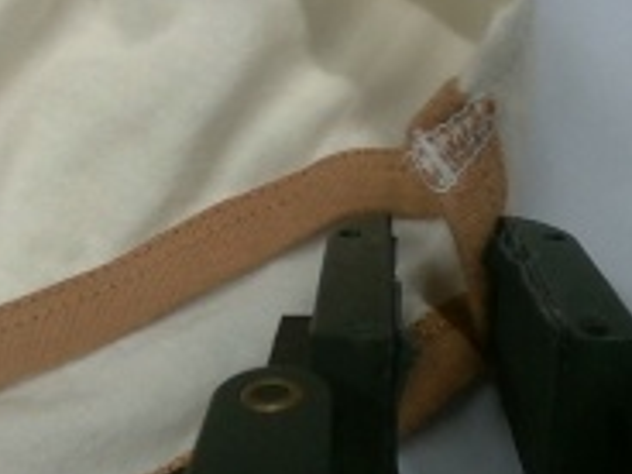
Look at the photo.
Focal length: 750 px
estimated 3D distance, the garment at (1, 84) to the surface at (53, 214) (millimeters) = 25
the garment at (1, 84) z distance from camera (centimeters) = 12
